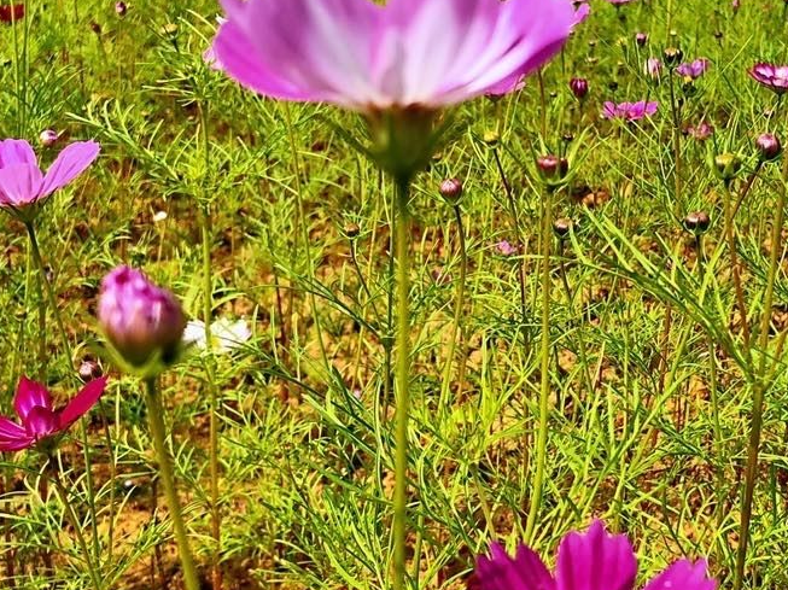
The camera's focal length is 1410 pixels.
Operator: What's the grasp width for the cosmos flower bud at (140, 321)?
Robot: Probably around 0.6 inches.
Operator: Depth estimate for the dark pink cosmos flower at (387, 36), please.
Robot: Approximately 10.4 inches.
